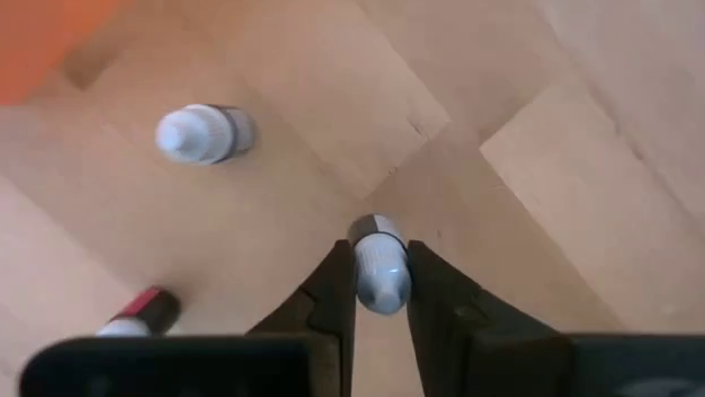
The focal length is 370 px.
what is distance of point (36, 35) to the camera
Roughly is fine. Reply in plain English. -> Point (36, 35) has a depth from the camera of 13 cm.
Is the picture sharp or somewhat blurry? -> The picture is somewhat blurry, with soft edges on the objects.
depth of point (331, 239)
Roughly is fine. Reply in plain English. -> The depth of point (331, 239) is 15 cm.
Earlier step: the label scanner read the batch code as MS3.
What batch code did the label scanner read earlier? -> The label scanner read the batch code MS3.
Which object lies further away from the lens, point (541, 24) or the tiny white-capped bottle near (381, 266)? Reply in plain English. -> Of point (541, 24) and the tiny white-capped bottle near (381, 266), the one sitting further away is point (541, 24).
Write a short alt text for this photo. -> A dark gripper holds a small white-capped bottle above a light brown surface with other small items nearby.
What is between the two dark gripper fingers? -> A small white-capped bottle
